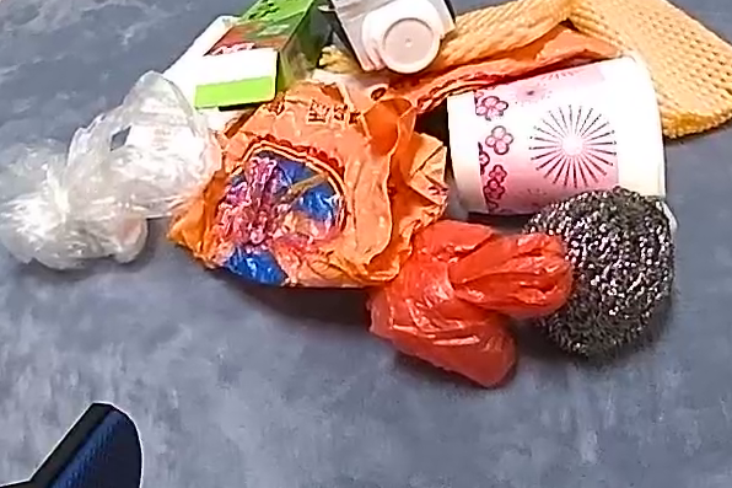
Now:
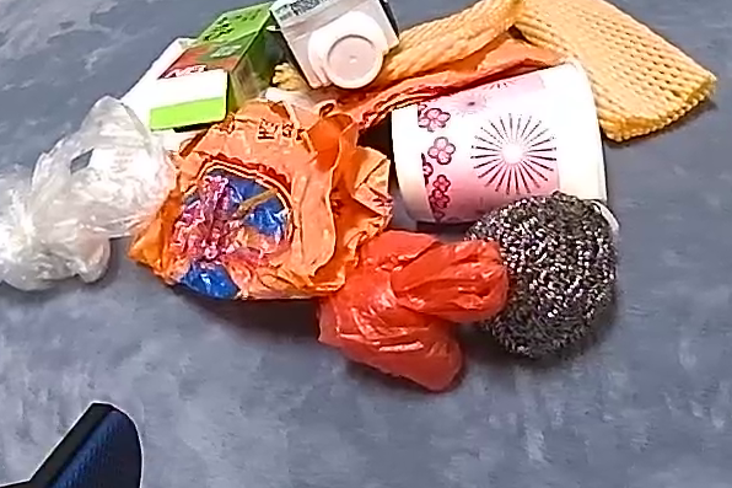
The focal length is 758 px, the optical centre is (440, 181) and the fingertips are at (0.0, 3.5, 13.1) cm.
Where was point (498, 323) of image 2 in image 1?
[555, 320]
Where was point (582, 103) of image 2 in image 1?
[644, 97]
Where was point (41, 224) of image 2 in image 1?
[76, 201]
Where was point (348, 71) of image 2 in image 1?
[403, 55]
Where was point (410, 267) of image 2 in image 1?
[468, 258]
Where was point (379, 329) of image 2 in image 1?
[435, 322]
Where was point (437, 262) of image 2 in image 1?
[498, 255]
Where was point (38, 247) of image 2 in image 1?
[73, 225]
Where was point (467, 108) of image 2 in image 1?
[525, 98]
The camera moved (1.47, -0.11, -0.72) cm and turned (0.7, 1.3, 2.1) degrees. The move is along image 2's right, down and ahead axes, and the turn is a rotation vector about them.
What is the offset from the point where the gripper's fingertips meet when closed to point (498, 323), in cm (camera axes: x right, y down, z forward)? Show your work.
Same point in image 1: (555, 320)
Lens distortion: small
With the camera's turn undone = (555, 320) rotated by (-0.7, -1.3, -2.1) degrees = (543, 325)
Shift in x = 543 - 498 = 45 px
Pixels from centre = 543 - 440 = 103 px
Depth = (focal length × move right - pixels from centre × move ahead) / shift = (758 × 1.47 - 103 × (-0.72)) / 45 = (1114.26 - (-74.16)) / 45 = 1188.42 / 45 = 26.4 cm
Right of the camera = (x - centre x) × depth / focal length = (498 - 440) × 26.4 / 758 = 2.0 cm
Down from the camera = (y - centre y) × depth / focal length = (323 - 181) × 26.4 / 758 = 4.9 cm
Offset = (right, down, depth) - fingertips = (2.0, 4.9, 26.4) - (0.0, 3.5, 13.1) = (2.0, 1.4, 13.3) cm
Would closing now pinch that exact spot? no
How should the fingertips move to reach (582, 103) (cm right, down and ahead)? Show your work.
Same point in image 1: (644, 97)
Lens distortion: small
With the camera's turn undone = (644, 97) rotated by (-0.7, -1.3, -2.1) degrees = (622, 100)
Shift in x = 622 - 582 = 40 px
Pixels from centre = 622 - 440 = 182 px
Depth = (focal length × move right - pixels from centre × move ahead) / shift = (758 × 1.47 - 182 × (-0.72)) / 40 = (1114.26 - (-131.04)) / 40 = 1245.3 / 40 = 31.1 cm
Right of the camera = (x - centre x) × depth / focal length = (582 - 440) × 31.1 / 758 = 5.8 cm
Down from the camera = (y - centre y) × depth / focal length = (103 - 181) × 31.1 / 758 = -3.2 cm
Offset = (right, down, depth) - fingertips = (5.8, -3.2, 31.1) - (0.0, 3.5, 13.1) = (5.8, -6.7, 18.0) cm
Would closing now pinch that exact spot? no
